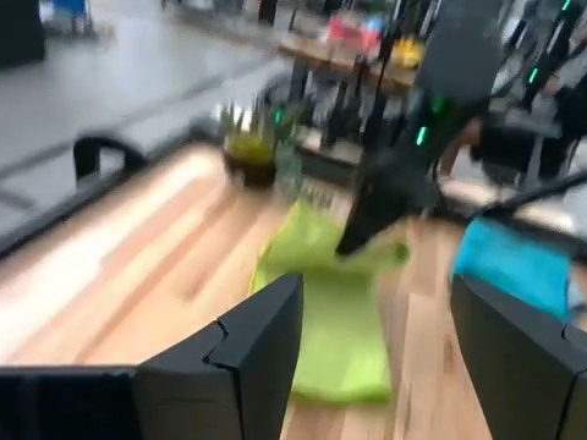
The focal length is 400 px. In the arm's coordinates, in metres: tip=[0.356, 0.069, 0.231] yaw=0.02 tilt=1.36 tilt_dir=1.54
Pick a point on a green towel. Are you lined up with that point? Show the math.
Green towel: at (341, 374)
Going straight down, the gripper lands: below the image
Offset right in the image ≈ 0.040 m
Offset up in the image ≈ 0.158 m
Image right, in the arm's axes = (cos(yaw), sin(yaw)) = (cos(0.02), sin(0.02)) = (1.000, 0.020)
Image up, in the arm's axes = (-sin(yaw), cos(yaw)) = (-0.020, 1.000)
Move = offset right · image right + offset up · image up = 0.040 · (1.000, 0.020) + 0.158 · (-0.020, 1.000) = (0.037, 0.159) m
Target = tip + move = (0.356, 0.069) + (0.037, 0.159) = (0.393, 0.228) m
Length of the move = √(0.037² + 0.159²) = 0.163 m
Lined up (within 0.02 m)? 0.163 ≥ 0.02, so no
